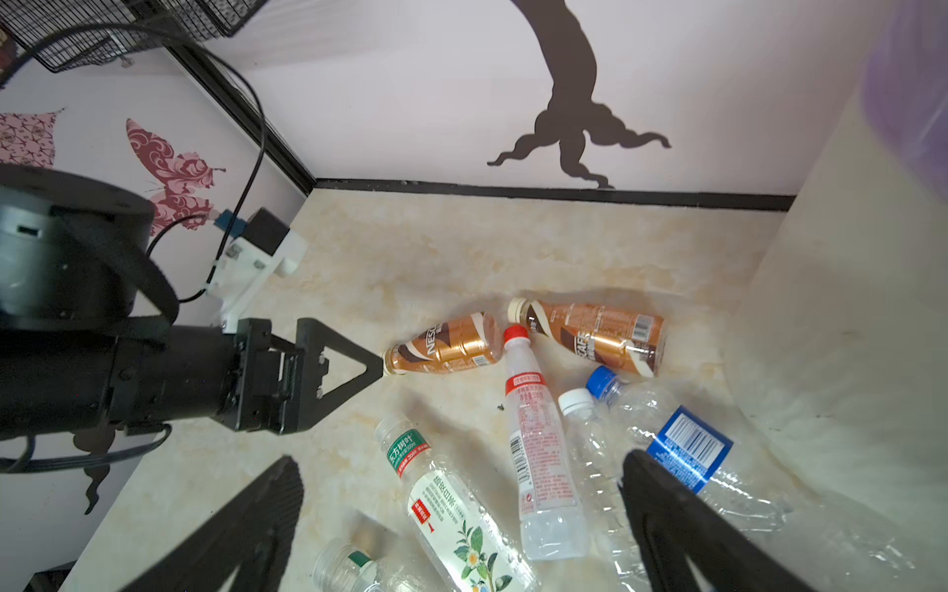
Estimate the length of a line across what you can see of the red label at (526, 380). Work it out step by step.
True size ≈ 3.9 cm
Opposite edges: (506, 386), (542, 376)
Size in pixels = sqrt((542 - 506)^2 + (386 - 376)^2) = 37 px
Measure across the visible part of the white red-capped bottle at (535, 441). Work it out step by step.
True size ≈ 5.0 cm
Opposite edges: (510, 445), (564, 438)
Size in pixels = sqrt((564 - 510)^2 + (445 - 438)^2) = 54 px
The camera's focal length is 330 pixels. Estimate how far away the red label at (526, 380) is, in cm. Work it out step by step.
Distance from the camera = focal length * true size / size in pixels = 330 * 3.9 / 37 = 34.8 cm
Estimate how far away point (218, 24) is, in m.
0.267
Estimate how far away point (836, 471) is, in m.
0.221
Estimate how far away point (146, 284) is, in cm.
17.8
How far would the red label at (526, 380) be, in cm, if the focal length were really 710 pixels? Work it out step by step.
Distance from the camera = focal length * true size / size in pixels = 710 * 3.9 / 37 = 74.8 cm
